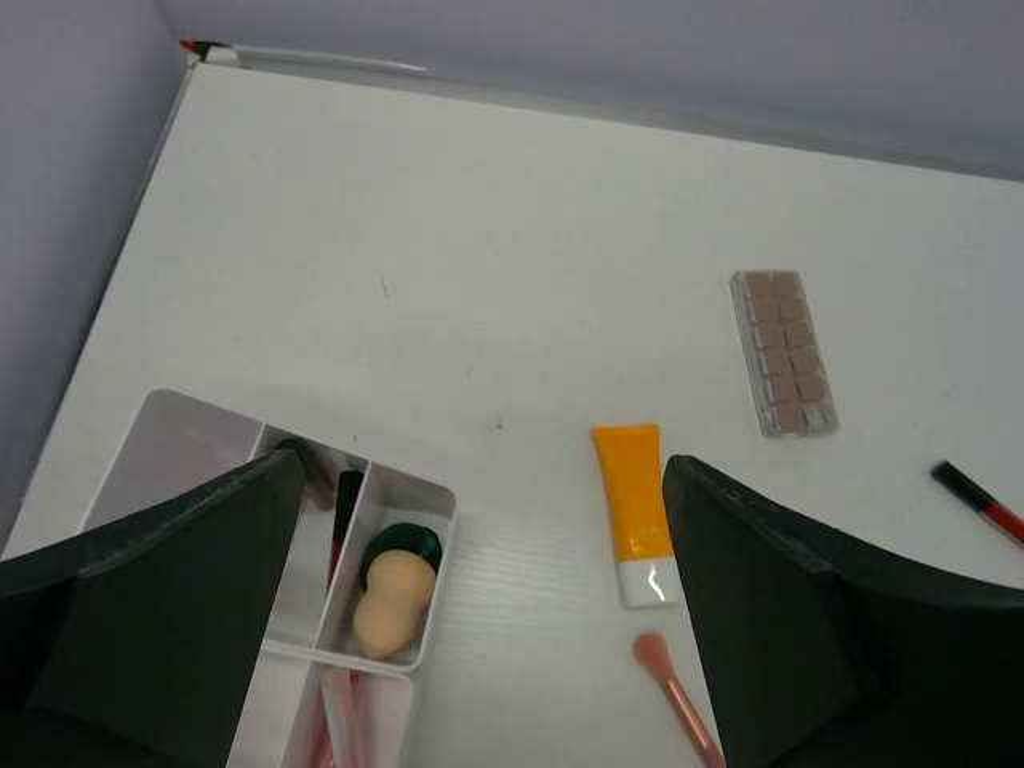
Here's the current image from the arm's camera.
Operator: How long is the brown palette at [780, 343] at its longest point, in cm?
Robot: That's around 12.5 cm.
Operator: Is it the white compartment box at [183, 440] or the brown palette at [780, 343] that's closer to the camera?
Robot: Pretty sure it's the white compartment box.
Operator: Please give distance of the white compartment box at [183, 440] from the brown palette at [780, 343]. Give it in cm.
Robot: I'd say 38.7 cm.
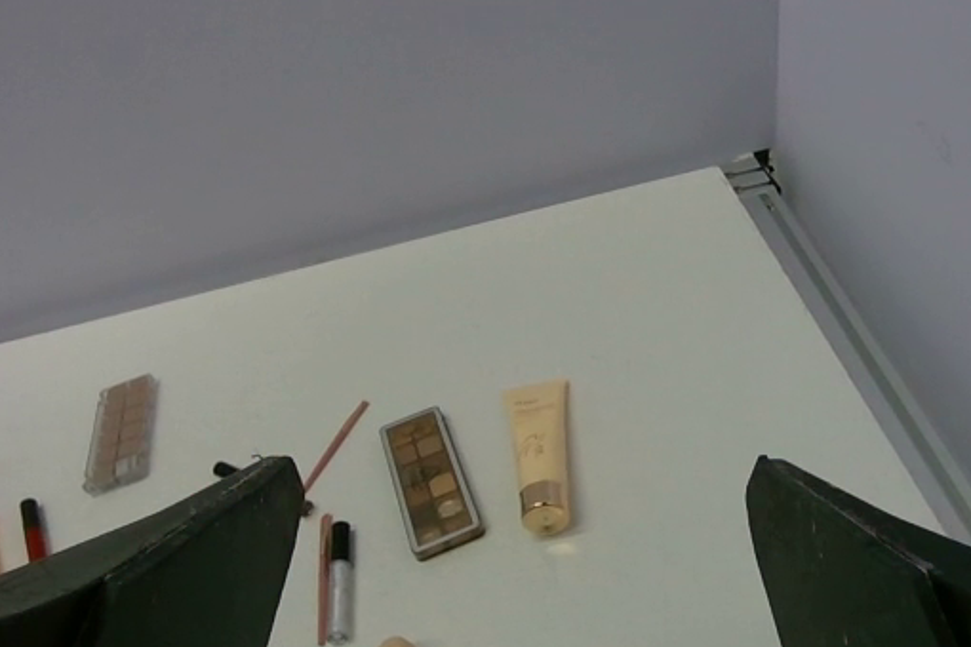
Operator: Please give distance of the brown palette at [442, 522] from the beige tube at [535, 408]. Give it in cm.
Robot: I'd say 11.3 cm.
